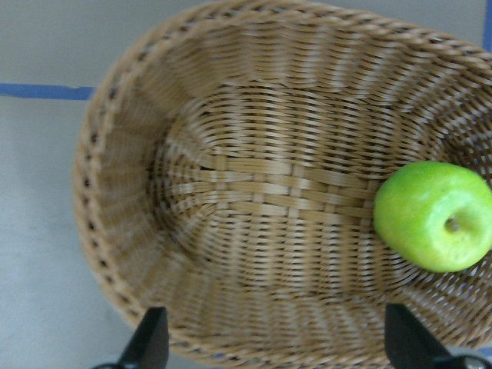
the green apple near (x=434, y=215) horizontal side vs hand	Right.
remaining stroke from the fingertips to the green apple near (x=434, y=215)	8.8 centimetres.
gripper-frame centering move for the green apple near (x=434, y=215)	Right 11.6 centimetres; up 2.7 centimetres.
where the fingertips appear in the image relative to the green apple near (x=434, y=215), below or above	Below.
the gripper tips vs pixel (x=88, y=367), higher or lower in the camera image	Higher.
